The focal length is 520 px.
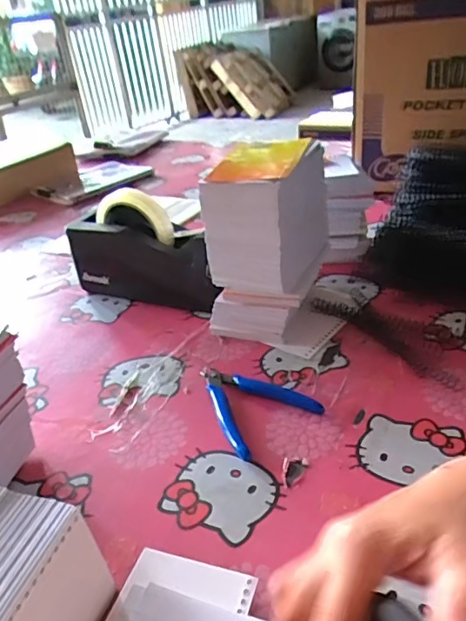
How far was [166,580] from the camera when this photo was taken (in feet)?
1.063

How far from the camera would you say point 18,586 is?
258 millimetres

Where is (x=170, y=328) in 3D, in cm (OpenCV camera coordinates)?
(-7.1, 2.0, 59.7)

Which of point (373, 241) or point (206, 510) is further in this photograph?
point (373, 241)

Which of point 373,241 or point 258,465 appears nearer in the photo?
point 258,465

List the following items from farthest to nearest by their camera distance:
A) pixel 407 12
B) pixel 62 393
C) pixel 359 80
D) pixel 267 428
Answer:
pixel 359 80, pixel 407 12, pixel 62 393, pixel 267 428

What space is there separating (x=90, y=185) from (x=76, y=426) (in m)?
0.840

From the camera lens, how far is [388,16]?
2.477ft

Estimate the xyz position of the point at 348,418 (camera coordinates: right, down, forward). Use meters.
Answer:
(0.098, 0.092, 0.445)

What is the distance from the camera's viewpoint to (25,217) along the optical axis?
38.29 inches

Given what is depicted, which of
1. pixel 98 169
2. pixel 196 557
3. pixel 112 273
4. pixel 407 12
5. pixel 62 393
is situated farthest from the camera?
pixel 98 169

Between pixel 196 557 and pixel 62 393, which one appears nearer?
pixel 196 557

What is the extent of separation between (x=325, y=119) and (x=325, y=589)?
6.287ft

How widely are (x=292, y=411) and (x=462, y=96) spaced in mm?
559

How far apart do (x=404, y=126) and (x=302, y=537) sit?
2.317 ft

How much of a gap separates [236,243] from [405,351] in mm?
195

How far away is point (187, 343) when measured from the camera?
0.568 meters

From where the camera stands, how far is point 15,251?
0.834m

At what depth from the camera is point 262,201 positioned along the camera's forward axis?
464 mm

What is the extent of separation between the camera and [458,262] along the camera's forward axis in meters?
0.607

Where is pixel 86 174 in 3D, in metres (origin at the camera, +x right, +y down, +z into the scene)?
(-0.332, -0.308, 1.194)

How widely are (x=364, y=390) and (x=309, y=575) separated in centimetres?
25.1

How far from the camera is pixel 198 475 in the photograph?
0.408 meters
